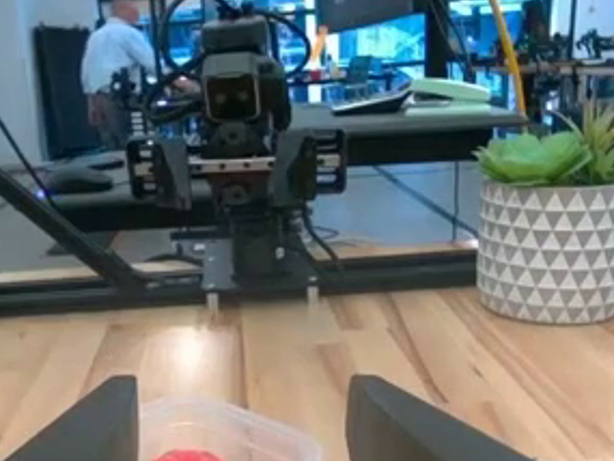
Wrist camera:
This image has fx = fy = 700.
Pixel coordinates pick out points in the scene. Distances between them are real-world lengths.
Q1. What's the distance between pixel (222, 380) and pixel (324, 179)?
A1. Approx. 189 mm.

Q2. What is the distance between pixel (582, 78) and pixel (380, 281), measured point to point?
A2. Approx. 3769 mm.

Q3. depth of pixel (421, 384)
A3. Approx. 561 mm.

Q4. Which one is more in the foreground, pixel (380, 281) or pixel (462, 388)?
A4. Pixel (462, 388).

Q5. Distance of pixel (324, 179) from the lens?
A5. Approx. 606 mm.

Q6. Depth estimate for pixel (548, 225), please.
A6. Approx. 655 mm.

Q7. Not the pixel distance, the real one: how far is pixel (421, 384) from pixel (462, 388)?
A7. Approx. 30 mm.

